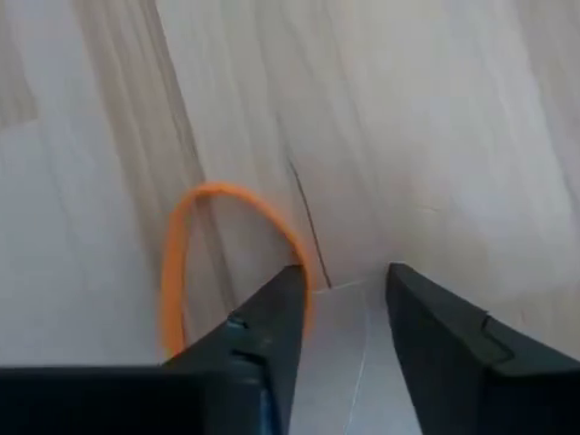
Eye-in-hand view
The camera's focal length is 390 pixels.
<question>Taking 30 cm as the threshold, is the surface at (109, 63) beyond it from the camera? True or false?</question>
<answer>False.</answer>
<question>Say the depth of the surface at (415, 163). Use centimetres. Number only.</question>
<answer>10</answer>
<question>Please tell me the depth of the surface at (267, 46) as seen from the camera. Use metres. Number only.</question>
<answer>0.10</answer>
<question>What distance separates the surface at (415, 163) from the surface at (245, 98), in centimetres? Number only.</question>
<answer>5</answer>
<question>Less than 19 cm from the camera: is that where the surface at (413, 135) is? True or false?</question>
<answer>True.</answer>
